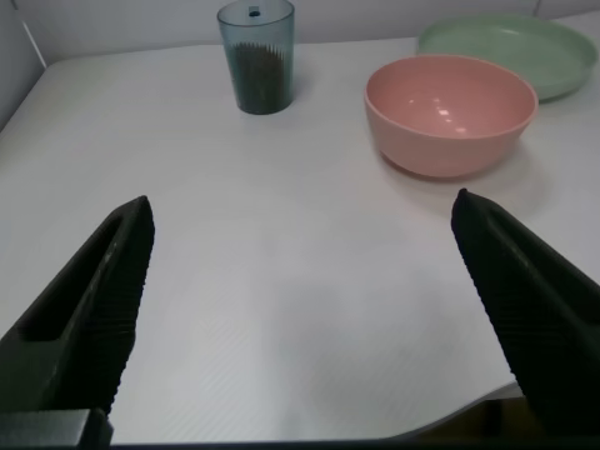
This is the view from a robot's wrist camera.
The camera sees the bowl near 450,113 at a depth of 43.9 cm.
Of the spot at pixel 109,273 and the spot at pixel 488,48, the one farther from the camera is the spot at pixel 488,48.
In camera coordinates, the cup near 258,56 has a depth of 43.4 cm.
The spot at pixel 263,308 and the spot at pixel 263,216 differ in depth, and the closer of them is the spot at pixel 263,308.
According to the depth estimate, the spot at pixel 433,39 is 57.3 cm from the camera.
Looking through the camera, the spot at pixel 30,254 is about 34.8 cm away.
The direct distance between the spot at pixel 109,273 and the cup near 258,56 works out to 39.9 cm.
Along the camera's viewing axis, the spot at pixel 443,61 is 42.3 cm out.
